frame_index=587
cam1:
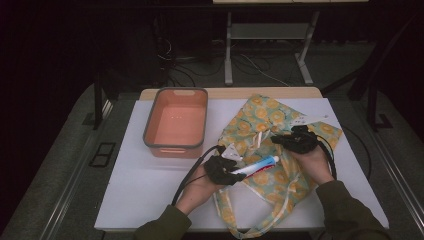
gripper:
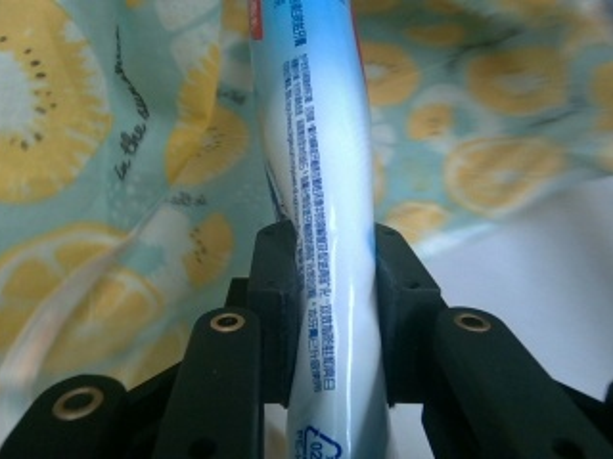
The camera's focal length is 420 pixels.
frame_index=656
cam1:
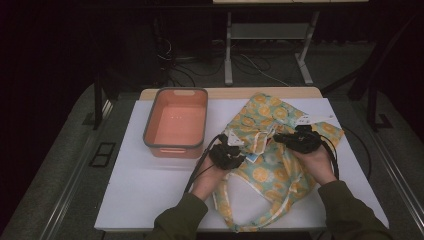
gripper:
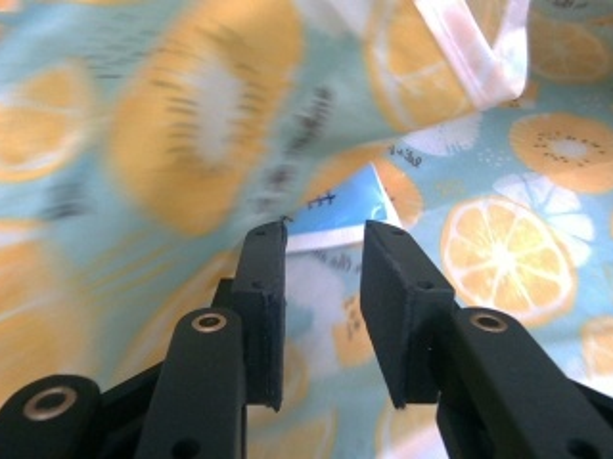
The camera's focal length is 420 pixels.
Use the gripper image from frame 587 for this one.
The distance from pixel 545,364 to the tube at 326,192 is 12.4 cm.
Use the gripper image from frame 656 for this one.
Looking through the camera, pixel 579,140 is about 19.0 cm away.
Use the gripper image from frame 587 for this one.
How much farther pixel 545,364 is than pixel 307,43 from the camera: 6.2 cm.
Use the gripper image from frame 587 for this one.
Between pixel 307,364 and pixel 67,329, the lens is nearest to pixel 307,364.
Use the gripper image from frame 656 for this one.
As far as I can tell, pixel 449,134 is 18.9 cm from the camera.
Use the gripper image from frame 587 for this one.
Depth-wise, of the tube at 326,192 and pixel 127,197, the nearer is the tube at 326,192.
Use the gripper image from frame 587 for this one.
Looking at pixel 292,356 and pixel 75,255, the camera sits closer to pixel 292,356.
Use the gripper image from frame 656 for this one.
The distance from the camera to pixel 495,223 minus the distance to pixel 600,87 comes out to -3.8 cm.
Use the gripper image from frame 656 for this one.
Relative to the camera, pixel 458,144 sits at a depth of 18.7 cm.
